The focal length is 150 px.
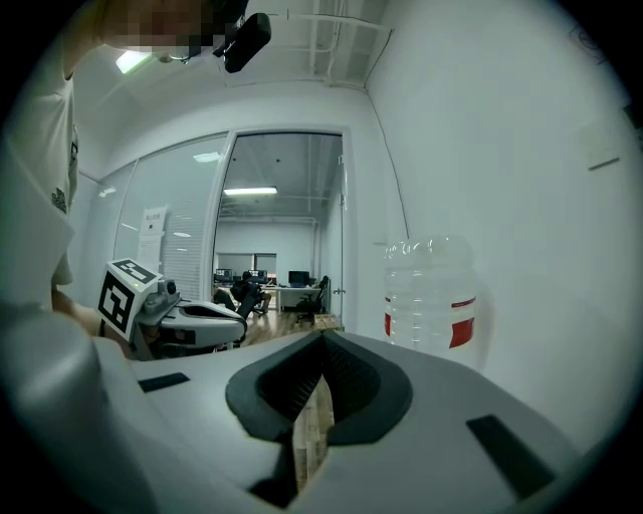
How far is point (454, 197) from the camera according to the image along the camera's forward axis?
16.92 inches

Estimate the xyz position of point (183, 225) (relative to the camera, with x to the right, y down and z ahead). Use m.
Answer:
(-0.998, -0.220, 0.845)

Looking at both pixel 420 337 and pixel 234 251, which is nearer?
pixel 420 337

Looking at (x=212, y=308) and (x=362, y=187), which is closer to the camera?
(x=212, y=308)

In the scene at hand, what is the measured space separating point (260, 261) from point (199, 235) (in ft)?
12.11

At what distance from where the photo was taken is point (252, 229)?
14.460 ft

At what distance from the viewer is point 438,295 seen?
0.26 metres

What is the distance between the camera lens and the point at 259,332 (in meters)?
2.66

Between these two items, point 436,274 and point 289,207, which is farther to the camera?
point 289,207

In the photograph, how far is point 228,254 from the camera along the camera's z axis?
4.28 m

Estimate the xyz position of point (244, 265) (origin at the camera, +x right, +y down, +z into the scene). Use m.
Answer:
(-2.388, 0.291, 4.311)

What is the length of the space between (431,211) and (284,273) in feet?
13.79

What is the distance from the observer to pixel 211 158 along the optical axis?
899 mm

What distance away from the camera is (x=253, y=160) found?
2814 millimetres

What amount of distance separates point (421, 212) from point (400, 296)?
0.50 m

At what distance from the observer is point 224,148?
908mm

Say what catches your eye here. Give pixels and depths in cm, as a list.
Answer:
- bottle (429, 296): 27.6 cm

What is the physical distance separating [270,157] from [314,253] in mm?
2797
